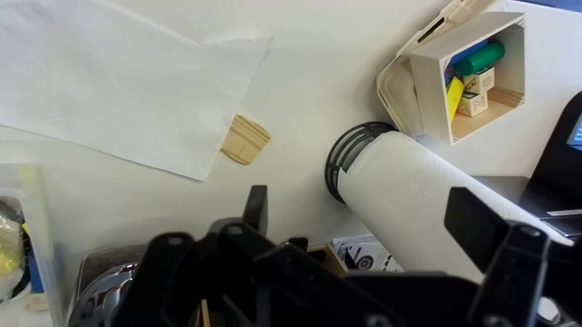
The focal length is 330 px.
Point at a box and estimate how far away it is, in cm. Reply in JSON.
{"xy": [498, 26], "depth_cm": 41.8}
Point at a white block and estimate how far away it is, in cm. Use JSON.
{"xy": [479, 82], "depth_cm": 47.6}
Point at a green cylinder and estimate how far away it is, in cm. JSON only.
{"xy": [489, 53], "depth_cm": 46.1}
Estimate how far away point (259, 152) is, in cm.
52.3
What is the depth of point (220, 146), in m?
0.493
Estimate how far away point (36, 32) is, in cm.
36.4
